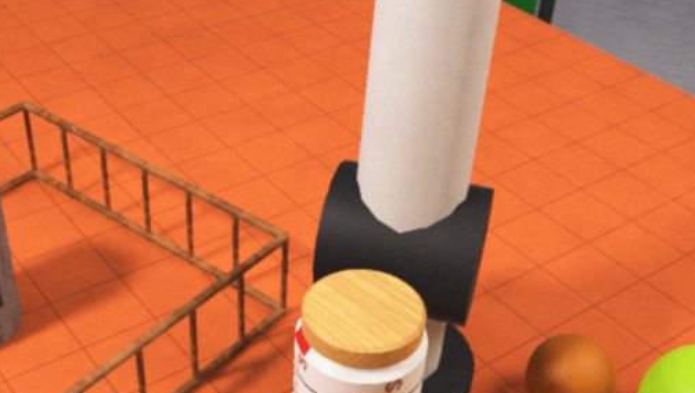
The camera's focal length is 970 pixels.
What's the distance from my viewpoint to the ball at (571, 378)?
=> approximately 60.4 centimeters
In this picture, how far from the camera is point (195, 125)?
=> approximately 91.6 centimeters
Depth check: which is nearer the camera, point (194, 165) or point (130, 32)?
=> point (194, 165)
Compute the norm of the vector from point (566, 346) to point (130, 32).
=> approximately 65.1 centimeters
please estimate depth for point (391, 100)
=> approximately 50.8 centimeters
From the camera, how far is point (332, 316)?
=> approximately 48.4 centimeters
